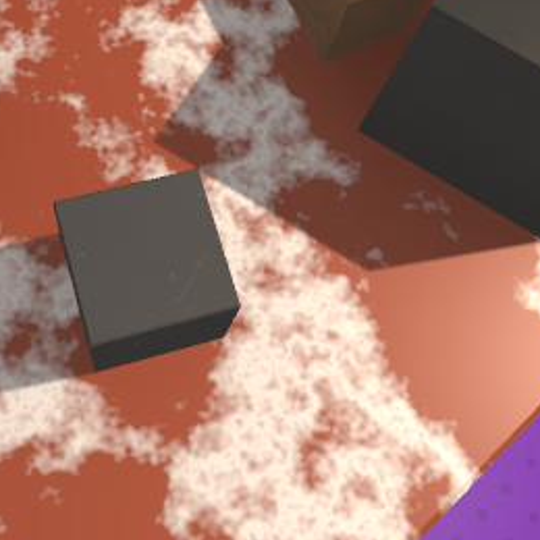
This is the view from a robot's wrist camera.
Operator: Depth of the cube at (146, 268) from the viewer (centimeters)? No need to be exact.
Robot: 17 centimeters
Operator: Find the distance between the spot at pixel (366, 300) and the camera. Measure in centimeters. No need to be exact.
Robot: 21 centimeters
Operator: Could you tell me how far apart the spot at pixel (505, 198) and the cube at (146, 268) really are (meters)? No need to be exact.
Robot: 0.10 meters
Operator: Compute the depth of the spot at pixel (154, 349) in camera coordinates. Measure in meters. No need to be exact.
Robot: 0.19 meters
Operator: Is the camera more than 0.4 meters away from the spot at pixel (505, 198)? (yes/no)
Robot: no
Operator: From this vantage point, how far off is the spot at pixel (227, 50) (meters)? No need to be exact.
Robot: 0.22 meters
